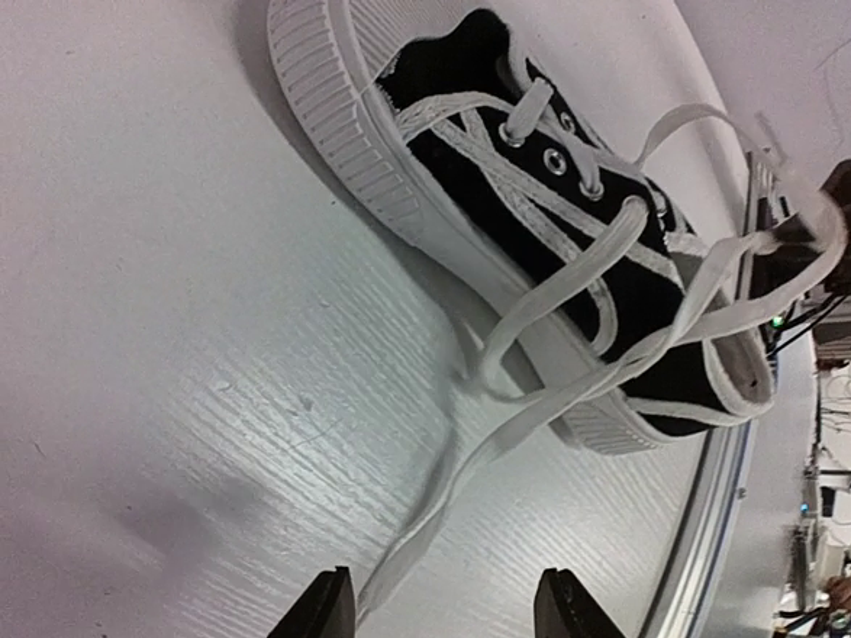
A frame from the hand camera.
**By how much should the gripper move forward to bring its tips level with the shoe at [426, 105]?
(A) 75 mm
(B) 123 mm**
A

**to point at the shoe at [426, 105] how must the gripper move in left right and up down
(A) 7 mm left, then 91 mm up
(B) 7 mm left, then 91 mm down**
A

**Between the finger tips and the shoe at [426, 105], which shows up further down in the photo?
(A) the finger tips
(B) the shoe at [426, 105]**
A

